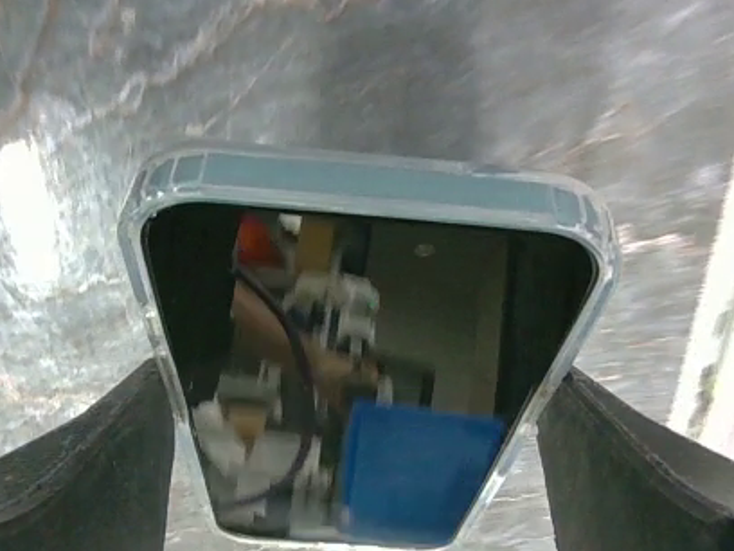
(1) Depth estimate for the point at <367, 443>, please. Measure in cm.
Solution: 15.0 cm
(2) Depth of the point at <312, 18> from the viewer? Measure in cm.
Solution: 15.5 cm
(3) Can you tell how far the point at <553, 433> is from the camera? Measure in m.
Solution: 0.134 m
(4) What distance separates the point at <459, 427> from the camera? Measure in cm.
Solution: 14.3 cm
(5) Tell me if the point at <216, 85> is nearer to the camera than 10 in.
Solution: yes
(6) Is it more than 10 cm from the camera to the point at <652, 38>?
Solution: yes
